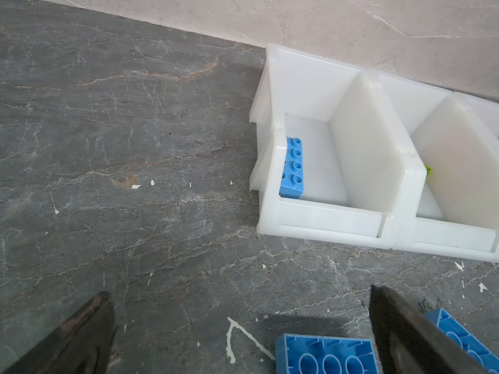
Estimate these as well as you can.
The gripper lines up with the studded blue brick seen at column 453, row 328 by moving to the right.
Left/right direction to push the blue block seen at column 325, row 368 to the studded blue brick seen at column 453, row 328: right.
